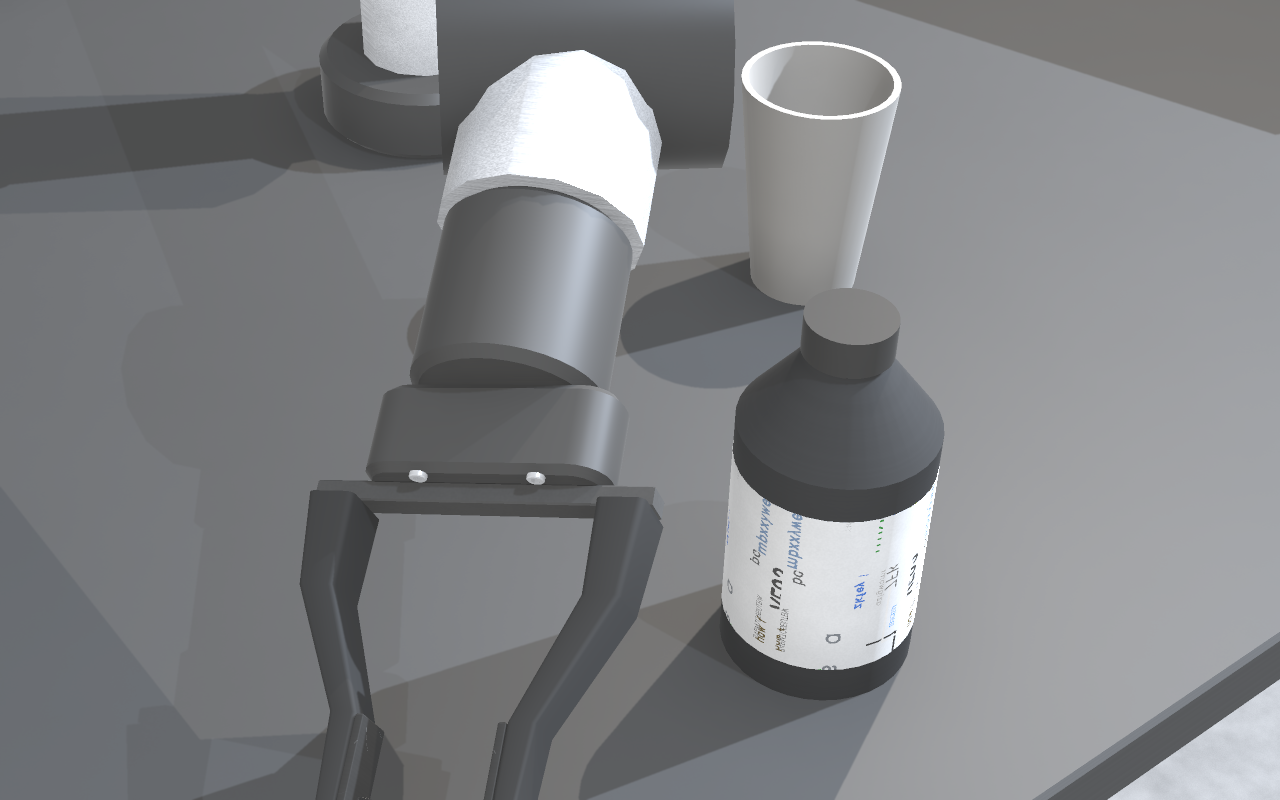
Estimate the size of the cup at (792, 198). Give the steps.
True size ≈ 11.1 cm
Edges: (769, 295), (830, 43)
Size in the image = √((830 − 769)² + (295 − 43)²) = 259 px
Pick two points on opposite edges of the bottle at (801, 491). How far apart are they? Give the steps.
True size ≈ 6.5 cm
Edges: (730, 485), (933, 502)
Size in the image = √((933 − 730)² + (502 − 485)²) = 204 px
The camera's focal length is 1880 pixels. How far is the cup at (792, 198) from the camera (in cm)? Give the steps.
Distance from the camera = focal length × true size ÷ size in the image = 1880 × 11.1 ÷ 259 = 80.6 cm
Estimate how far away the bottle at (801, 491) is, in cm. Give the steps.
Distance from the camera = focal length × true size ÷ size in the image = 1880 × 6.5 ÷ 204 = 59.9 cm
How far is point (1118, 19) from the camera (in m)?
1.040
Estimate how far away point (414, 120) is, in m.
0.888
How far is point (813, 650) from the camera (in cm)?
62.3
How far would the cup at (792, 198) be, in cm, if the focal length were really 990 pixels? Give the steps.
Distance from the camera = focal length × true size ÷ size in the image = 990 × 11.1 ÷ 259 = 42.4 cm
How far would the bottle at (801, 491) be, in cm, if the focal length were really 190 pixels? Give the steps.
Distance from the camera = focal length × true size ÷ size in the image = 190 × 6.5 ÷ 204 = 6.1 cm
